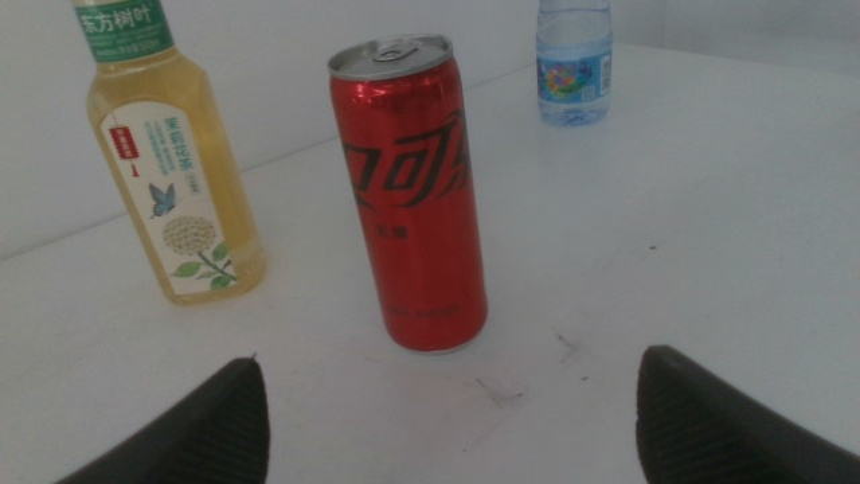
If the tea bottle at (169, 160) gets towed away from the middle of the image, which side goes last, right or left? Format: JSON
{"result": "right"}

Scanning the picture left to right like English text, which would you reach first, the can at (409, 195) or the tea bottle at (169, 160)? Format: JSON
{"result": "the tea bottle"}

